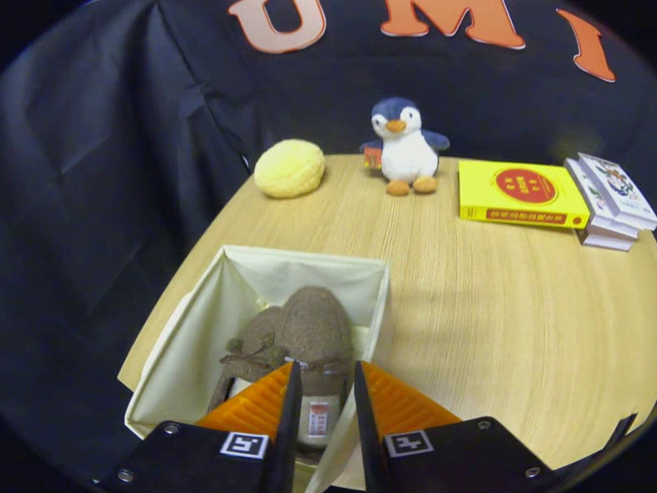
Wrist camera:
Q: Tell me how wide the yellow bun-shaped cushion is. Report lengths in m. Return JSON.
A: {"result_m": 0.163}
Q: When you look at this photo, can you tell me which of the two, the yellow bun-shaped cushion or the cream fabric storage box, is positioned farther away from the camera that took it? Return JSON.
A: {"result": "yellow bun-shaped cushion"}
